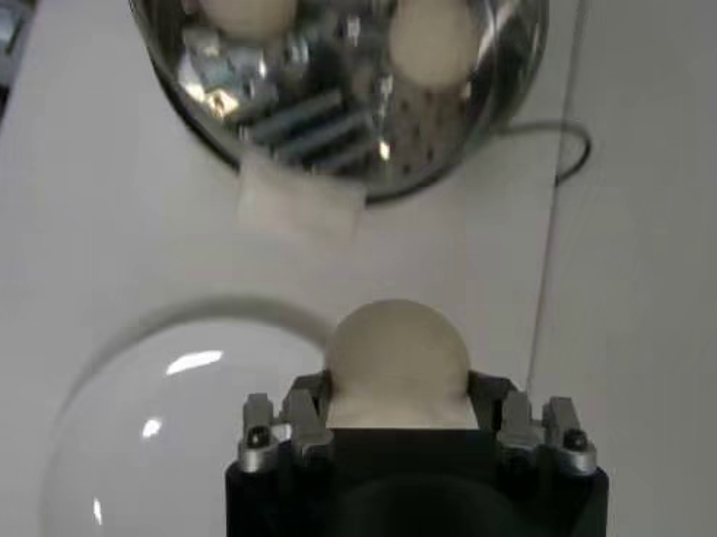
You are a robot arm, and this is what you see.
The point at (488, 218) vs the point at (416, 451): is the first one farther from the camera? Reply YES or NO. Answer: YES
which is nearer, the point at (205, 76) or the point at (565, 383)
Reply in plain English. Answer: The point at (205, 76) is closest.
Is the point at (701, 327) out past 390 millimetres from the camera? Reply YES or NO. Answer: YES
the depth at the point at (151, 209)? Answer in millimetres. Reply in plain English. Answer: 488 millimetres or so.
What is the distance between the camera and the point at (561, 88)? Answer in millimetres. Reply in plain English. Answer: I'd say 592 millimetres.
How far would I have to move to get from the point at (565, 383) to the point at (488, 218) in a straight line? Answer in millimetres. Reply in plain English. Answer: Approximately 217 millimetres.
